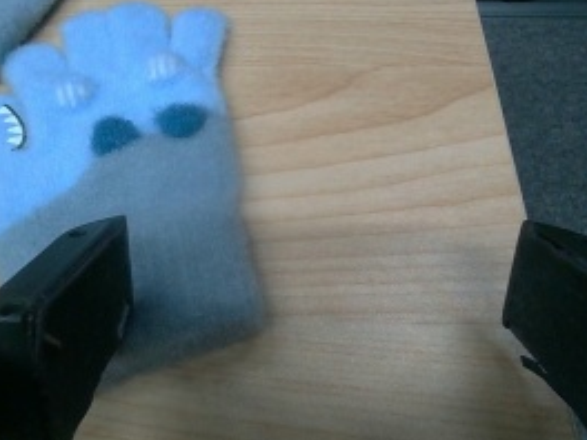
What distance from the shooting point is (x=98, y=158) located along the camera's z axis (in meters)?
0.125

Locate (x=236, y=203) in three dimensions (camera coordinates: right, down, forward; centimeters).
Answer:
(-1.4, -0.4, 11.7)

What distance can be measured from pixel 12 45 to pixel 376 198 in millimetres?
133

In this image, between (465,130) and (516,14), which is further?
(516,14)

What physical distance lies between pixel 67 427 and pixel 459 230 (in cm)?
9.6

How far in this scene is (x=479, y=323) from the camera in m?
0.110

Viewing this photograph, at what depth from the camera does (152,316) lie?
9.9 centimetres

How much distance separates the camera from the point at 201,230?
10.9cm

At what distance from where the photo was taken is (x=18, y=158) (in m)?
0.130

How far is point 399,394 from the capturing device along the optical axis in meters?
0.102

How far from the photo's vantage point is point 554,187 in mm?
849

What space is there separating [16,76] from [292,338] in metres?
0.122

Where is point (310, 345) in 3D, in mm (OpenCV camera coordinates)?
(4, 28, 108)

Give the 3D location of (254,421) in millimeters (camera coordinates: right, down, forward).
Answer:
(-8, 42, 100)

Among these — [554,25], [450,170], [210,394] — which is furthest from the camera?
[554,25]

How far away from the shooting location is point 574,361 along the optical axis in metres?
0.075

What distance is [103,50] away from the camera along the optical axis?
0.507 ft

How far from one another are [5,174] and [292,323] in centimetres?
8.8

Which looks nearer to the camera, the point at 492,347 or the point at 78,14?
the point at 492,347

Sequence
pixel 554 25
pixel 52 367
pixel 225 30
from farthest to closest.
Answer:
pixel 554 25 → pixel 225 30 → pixel 52 367

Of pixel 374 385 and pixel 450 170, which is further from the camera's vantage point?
pixel 450 170

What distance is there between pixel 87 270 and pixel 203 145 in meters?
0.059

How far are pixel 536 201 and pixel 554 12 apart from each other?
540 mm
